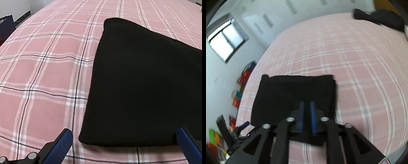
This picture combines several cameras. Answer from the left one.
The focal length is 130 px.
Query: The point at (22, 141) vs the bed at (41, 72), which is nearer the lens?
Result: The point at (22, 141), it seems.
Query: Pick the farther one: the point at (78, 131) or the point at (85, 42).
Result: My answer is the point at (85, 42).
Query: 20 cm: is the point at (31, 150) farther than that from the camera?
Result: No
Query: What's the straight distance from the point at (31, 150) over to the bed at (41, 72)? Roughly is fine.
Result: Just about 14 cm.
